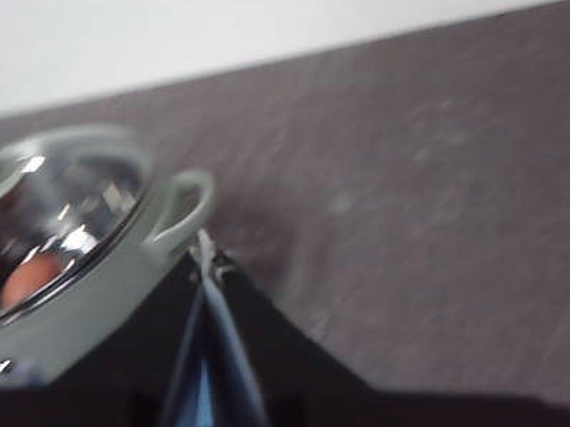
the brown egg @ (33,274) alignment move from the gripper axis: Left by 12.5 cm, then down by 18.8 cm.
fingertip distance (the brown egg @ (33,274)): 36.6 cm.
